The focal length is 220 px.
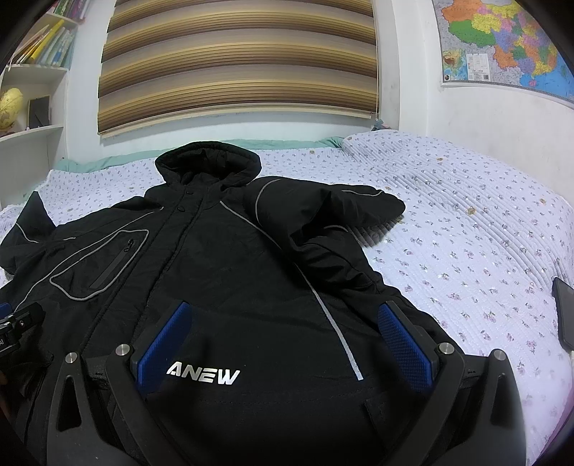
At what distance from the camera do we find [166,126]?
0.83m

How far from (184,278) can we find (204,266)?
0.03 meters

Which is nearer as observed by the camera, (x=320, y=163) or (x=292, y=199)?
(x=292, y=199)

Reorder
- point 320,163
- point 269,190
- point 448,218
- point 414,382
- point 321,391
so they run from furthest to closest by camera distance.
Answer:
1. point 320,163
2. point 448,218
3. point 269,190
4. point 321,391
5. point 414,382

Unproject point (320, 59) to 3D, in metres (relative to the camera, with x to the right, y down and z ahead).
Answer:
(0.155, -0.833, 0.771)

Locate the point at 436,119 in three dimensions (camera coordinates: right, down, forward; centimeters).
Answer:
(66.5, -52.9, 71.0)

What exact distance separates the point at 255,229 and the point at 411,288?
0.713 feet

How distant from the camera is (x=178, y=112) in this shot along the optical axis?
2.609 ft

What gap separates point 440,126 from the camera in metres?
0.71

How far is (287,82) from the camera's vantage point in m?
0.81

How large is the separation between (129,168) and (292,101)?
2.493 ft

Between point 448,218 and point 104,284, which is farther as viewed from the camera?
point 448,218

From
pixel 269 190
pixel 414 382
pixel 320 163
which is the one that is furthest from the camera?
pixel 320 163

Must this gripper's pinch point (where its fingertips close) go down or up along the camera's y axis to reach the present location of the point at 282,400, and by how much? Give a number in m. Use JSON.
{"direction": "down", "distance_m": 0.061}

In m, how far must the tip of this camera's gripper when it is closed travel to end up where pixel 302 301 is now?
0.07

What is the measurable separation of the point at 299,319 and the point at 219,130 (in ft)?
3.13

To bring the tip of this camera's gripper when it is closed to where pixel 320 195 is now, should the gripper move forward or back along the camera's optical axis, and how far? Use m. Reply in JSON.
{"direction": "forward", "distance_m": 0.078}

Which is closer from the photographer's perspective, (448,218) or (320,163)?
(448,218)

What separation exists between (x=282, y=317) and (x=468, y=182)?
0.55 metres

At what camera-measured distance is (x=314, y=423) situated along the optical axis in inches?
3.61

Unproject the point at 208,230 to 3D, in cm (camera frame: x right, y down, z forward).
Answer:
(-11.4, -1.1, 30.8)

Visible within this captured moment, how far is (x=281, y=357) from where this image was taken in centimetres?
13.9

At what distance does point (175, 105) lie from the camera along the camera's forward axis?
0.78 m

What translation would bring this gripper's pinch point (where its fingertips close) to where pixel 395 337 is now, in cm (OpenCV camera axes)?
(5.0, 1.0, -4.2)

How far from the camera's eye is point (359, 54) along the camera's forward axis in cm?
76.6

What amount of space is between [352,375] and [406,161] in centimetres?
65.0

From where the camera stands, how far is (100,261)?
0.23 meters
